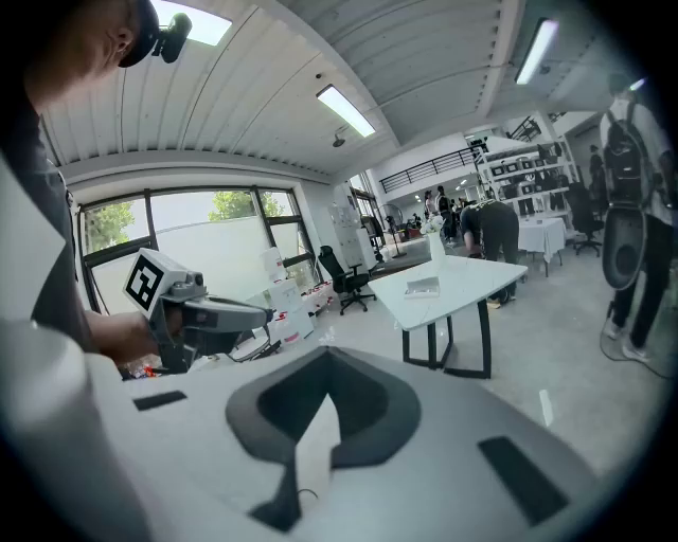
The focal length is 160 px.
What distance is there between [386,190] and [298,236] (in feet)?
15.359

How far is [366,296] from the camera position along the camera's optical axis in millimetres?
2742

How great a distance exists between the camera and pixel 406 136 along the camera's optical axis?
2593 millimetres

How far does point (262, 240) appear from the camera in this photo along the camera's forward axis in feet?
8.723

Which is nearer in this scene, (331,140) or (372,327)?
(372,327)

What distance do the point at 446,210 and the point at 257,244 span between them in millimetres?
4713

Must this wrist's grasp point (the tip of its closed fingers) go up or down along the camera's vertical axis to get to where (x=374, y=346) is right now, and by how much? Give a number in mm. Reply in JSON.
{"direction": "down", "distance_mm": 765}

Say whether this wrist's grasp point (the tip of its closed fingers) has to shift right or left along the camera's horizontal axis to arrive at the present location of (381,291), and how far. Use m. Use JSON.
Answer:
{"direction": "right", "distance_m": 0.310}

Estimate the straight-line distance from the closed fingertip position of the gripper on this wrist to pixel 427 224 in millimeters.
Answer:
1055

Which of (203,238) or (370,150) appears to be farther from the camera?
(370,150)

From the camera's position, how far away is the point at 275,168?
2.496 metres

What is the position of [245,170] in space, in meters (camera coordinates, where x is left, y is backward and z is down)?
(1.372, -2.123, -1.568)

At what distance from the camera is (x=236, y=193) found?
7.718 feet

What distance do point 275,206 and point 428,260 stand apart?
3419 mm

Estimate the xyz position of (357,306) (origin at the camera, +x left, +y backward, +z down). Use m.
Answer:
(-0.448, -2.670, 0.644)

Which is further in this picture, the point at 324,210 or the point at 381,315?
the point at 324,210

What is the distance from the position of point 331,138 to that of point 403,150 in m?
1.648

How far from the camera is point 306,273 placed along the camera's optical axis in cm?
341.5

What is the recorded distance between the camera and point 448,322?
3.615 ft

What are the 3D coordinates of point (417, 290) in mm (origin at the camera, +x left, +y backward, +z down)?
(-433, -735, 108)

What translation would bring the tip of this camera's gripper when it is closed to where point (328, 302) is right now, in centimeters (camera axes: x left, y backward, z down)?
(4.0, -283.5, 57.0)

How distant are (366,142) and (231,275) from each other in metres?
3.541

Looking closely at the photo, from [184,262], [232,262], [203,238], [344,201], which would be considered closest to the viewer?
[184,262]

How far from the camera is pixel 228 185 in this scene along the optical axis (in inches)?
85.44

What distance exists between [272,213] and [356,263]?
6.580 feet

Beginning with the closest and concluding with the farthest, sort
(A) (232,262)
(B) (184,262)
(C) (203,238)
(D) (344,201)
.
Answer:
1. (B) (184,262)
2. (C) (203,238)
3. (A) (232,262)
4. (D) (344,201)

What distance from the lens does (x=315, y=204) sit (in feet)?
11.034
